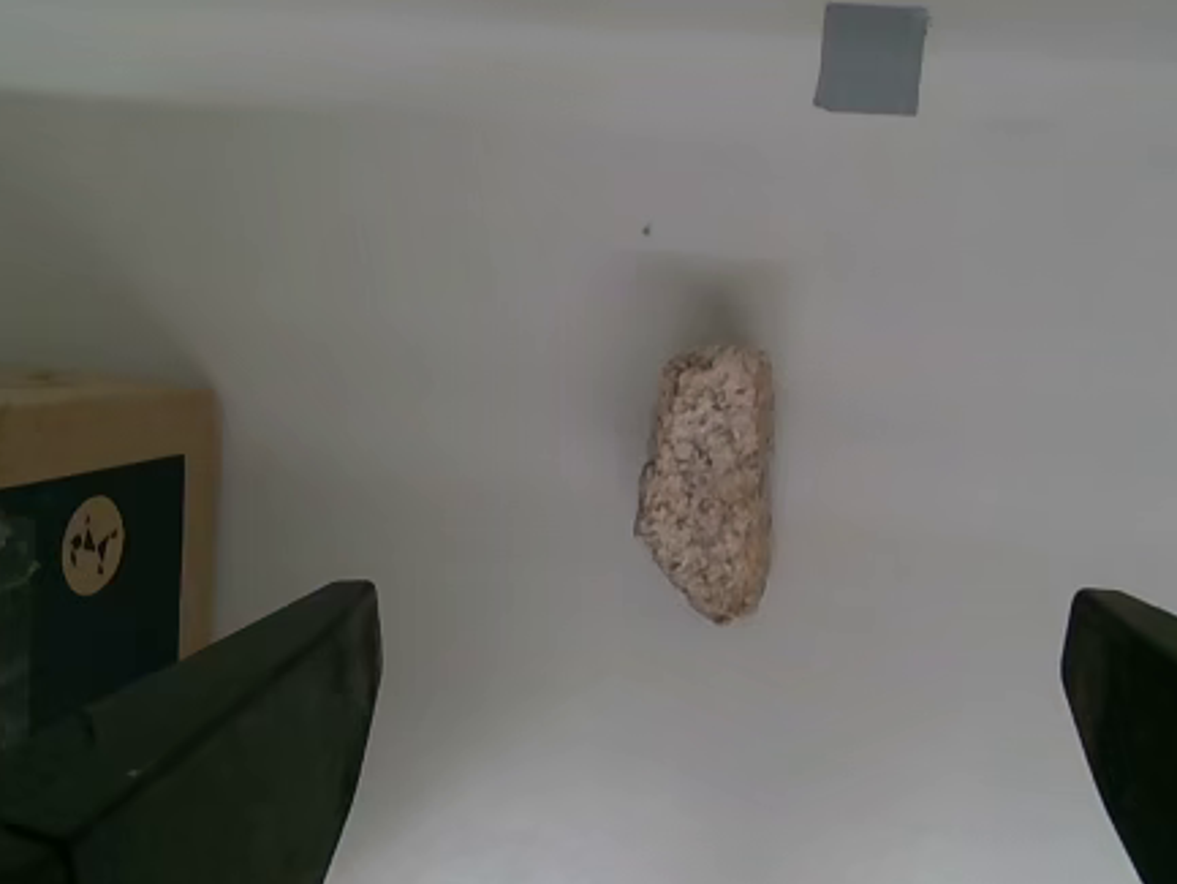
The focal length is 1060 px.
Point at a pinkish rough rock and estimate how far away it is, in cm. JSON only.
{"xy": [708, 474], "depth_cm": 23.8}
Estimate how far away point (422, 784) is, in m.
0.287
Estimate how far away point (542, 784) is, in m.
0.283
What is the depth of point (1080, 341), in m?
0.259
